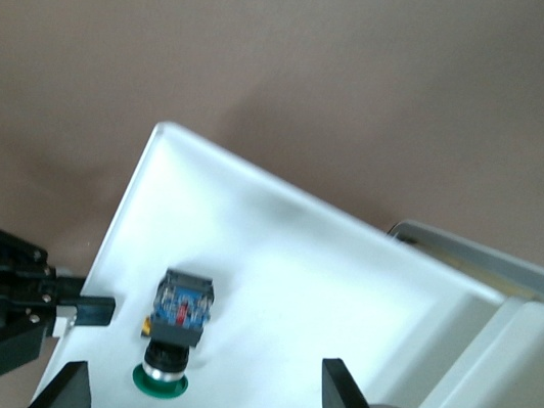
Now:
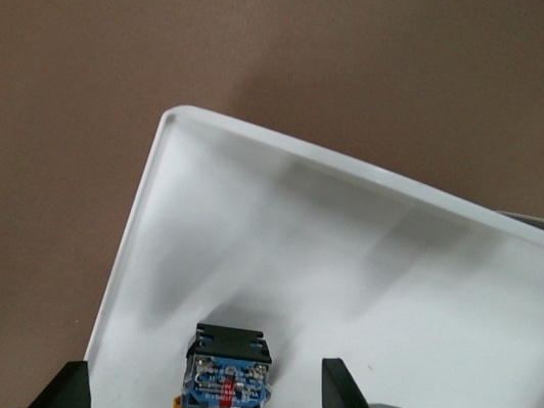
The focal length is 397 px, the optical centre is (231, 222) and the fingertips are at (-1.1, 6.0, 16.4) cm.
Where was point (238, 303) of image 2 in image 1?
[198, 260]
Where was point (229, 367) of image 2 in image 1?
[184, 296]
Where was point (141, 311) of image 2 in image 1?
[127, 256]
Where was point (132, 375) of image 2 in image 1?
[116, 296]
